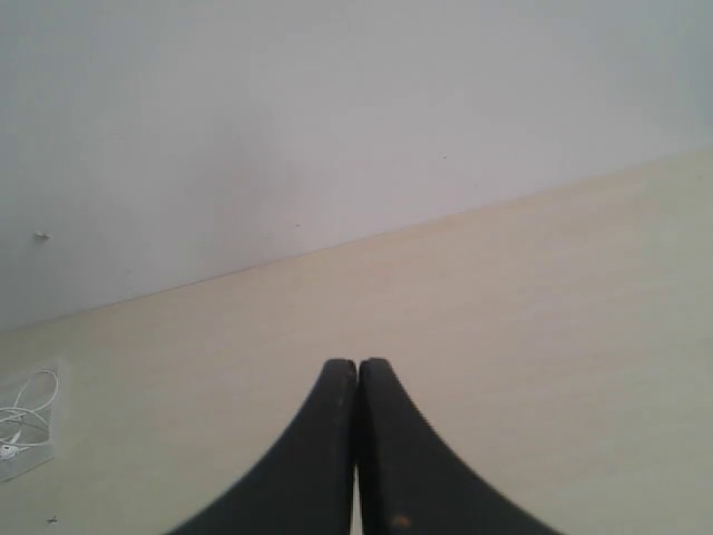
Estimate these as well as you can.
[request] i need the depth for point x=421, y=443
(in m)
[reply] 0.083 meters
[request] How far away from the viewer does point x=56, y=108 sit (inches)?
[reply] 26.3 inches
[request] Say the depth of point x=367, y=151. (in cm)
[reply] 68.8 centimeters
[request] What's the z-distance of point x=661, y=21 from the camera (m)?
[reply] 0.622 meters
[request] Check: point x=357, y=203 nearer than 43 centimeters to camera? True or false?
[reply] false
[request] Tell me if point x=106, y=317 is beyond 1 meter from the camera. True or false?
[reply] false
